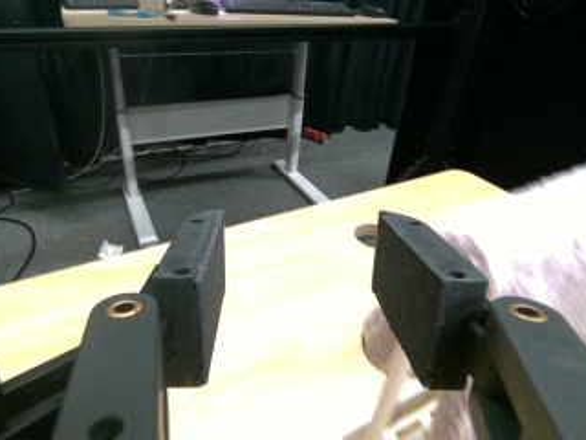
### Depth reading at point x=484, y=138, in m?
1.42m

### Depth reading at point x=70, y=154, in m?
1.73m

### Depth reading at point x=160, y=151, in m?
2.01m

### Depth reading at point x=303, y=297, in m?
0.38m

